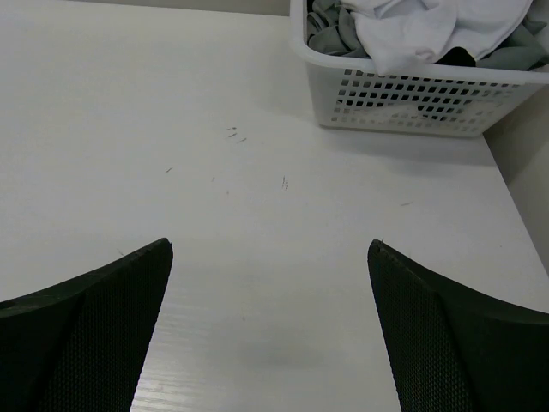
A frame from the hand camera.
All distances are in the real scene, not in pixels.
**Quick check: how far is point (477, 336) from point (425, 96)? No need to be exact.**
12 in

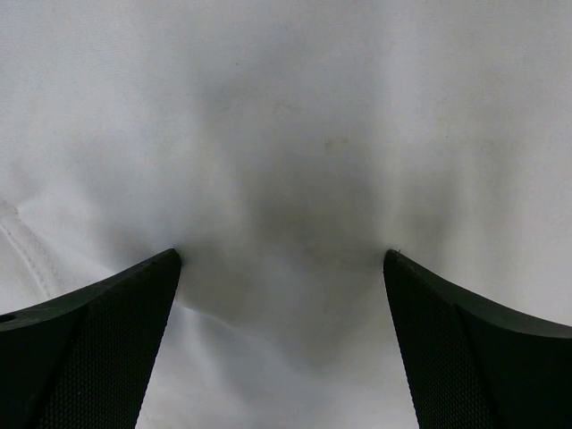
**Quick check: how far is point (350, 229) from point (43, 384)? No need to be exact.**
4 in

